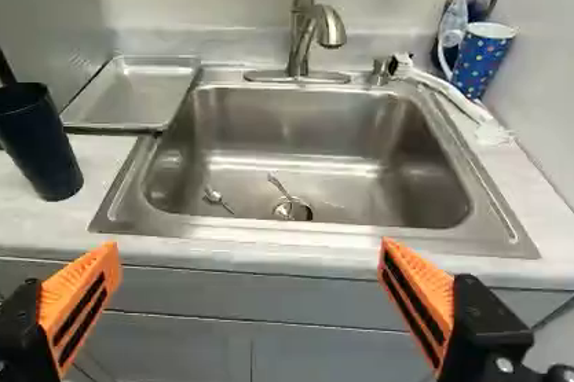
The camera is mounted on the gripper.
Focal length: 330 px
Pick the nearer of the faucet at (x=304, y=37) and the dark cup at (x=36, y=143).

The dark cup is closer to the camera.

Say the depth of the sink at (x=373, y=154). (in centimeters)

Close to 77.7 centimeters.

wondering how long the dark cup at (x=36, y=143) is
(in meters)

It measures roughly 0.173 meters.

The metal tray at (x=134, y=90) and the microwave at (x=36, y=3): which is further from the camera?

The metal tray.

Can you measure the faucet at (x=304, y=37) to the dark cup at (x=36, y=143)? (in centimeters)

Estimated: 50.9 centimeters.

